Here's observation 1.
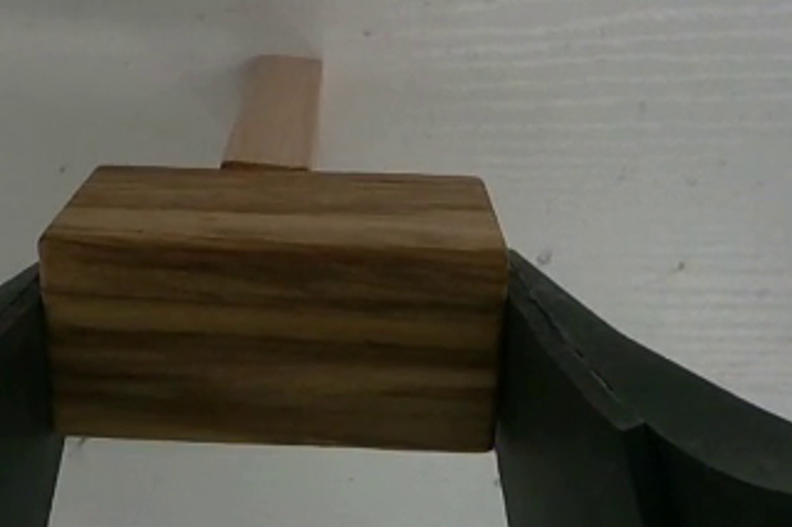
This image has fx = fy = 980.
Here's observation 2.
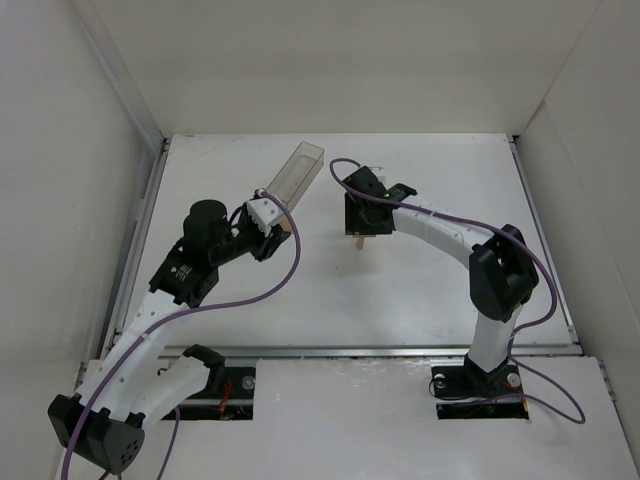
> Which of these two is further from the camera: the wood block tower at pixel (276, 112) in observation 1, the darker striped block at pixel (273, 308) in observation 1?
the wood block tower
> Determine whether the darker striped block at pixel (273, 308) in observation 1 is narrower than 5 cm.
yes
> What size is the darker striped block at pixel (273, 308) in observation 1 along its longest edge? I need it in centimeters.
5.8 cm
